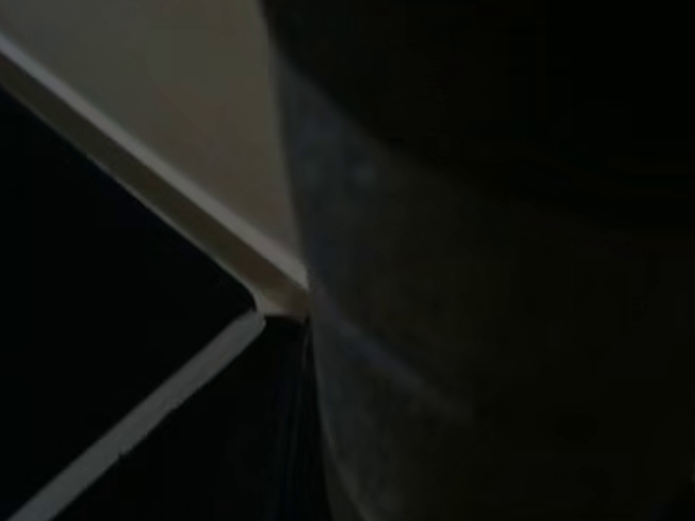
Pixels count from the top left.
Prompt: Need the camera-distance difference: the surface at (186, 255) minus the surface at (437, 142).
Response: roughly 0.855 m

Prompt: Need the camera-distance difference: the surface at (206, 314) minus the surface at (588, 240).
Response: roughly 0.815 m

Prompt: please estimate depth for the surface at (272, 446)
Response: roughly 0.071 m

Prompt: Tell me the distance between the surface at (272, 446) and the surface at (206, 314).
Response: roughly 0.803 m

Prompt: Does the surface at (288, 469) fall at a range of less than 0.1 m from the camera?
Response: yep

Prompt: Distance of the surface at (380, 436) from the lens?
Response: roughly 0.057 m

